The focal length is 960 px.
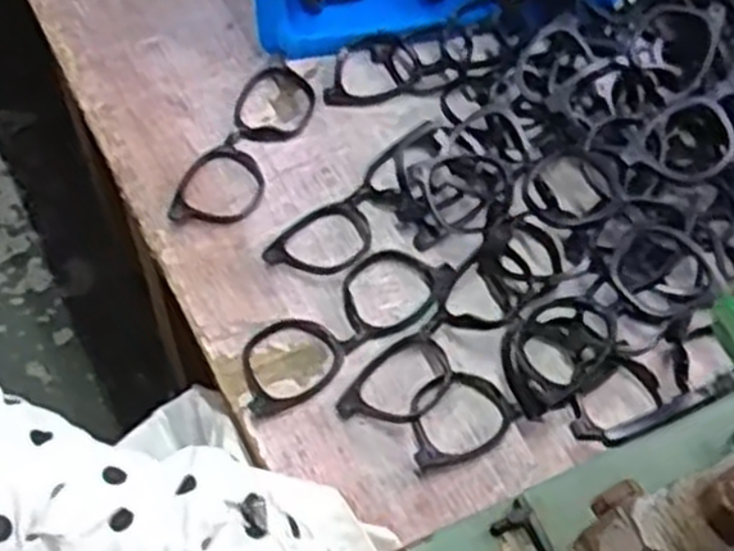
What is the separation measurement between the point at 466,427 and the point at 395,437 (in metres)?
0.039

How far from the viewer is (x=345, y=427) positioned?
51.6 cm

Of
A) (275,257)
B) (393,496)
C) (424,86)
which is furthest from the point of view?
(424,86)

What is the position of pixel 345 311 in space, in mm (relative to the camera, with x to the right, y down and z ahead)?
(-12, 21, 547)

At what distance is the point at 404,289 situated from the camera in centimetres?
56.0

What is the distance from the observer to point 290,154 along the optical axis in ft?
2.001

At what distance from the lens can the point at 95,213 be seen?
4.550ft

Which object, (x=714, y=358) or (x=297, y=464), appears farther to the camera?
(x=714, y=358)

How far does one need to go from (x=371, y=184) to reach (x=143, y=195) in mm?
139

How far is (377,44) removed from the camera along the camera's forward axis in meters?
0.650

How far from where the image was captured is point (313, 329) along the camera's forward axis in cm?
53.7

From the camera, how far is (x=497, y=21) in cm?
66.2

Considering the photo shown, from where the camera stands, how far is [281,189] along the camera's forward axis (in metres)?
0.592

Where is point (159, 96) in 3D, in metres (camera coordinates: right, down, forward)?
(-0.134, -0.114, 0.624)

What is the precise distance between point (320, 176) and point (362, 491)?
8.03 inches

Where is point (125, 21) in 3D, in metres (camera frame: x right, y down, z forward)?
(-0.164, -0.171, 0.658)

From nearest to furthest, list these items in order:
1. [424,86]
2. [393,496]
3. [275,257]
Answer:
1. [393,496]
2. [275,257]
3. [424,86]

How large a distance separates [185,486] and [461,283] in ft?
0.882

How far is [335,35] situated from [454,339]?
0.227 metres

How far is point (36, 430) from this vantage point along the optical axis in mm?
349

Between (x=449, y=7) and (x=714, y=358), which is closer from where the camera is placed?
(x=714, y=358)

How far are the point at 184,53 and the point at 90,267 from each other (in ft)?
2.633

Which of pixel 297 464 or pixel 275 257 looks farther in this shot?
pixel 275 257
